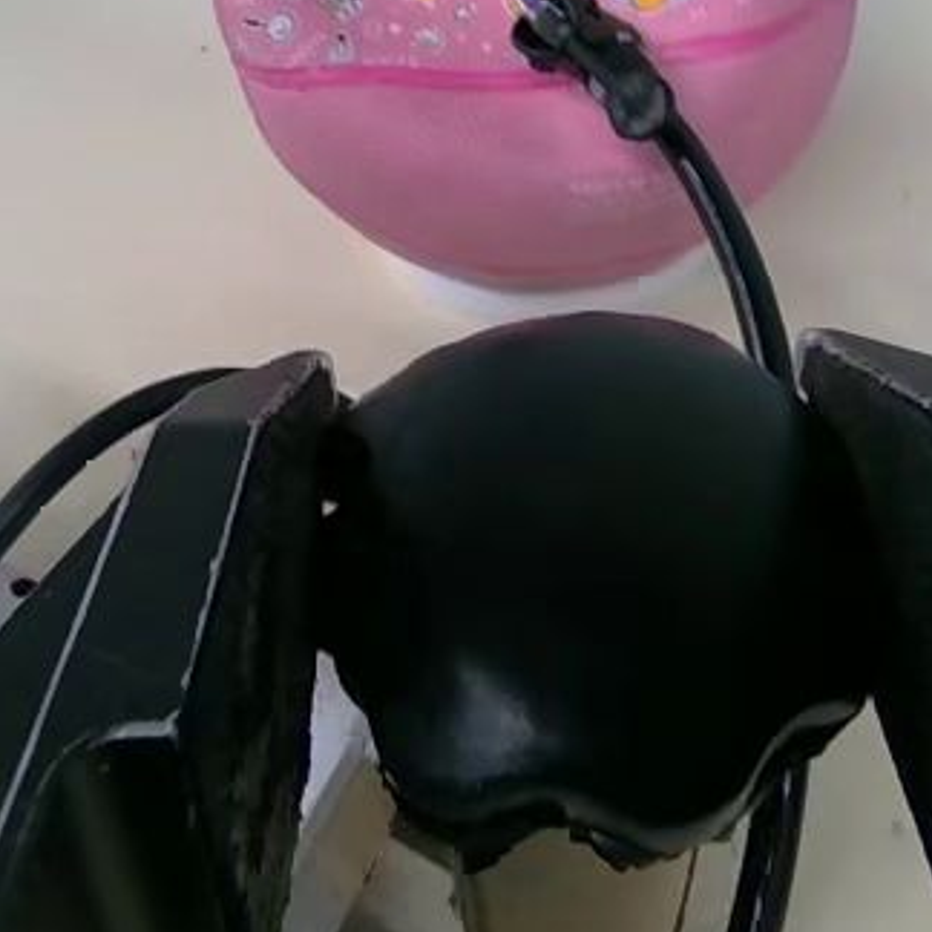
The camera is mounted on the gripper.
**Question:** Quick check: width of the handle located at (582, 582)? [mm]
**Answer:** 40 mm.

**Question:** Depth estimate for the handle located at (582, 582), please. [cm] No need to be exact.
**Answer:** 8 cm.

